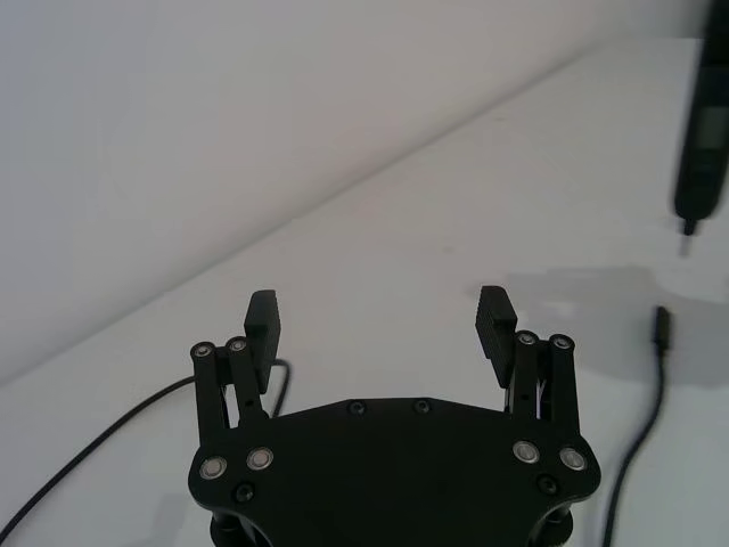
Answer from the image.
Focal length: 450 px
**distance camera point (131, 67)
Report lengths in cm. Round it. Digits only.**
38

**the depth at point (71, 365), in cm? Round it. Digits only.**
43

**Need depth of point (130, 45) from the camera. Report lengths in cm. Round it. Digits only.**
37

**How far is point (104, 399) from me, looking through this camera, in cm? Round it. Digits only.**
39

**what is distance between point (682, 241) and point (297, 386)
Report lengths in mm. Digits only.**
327

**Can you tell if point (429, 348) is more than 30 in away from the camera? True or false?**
False

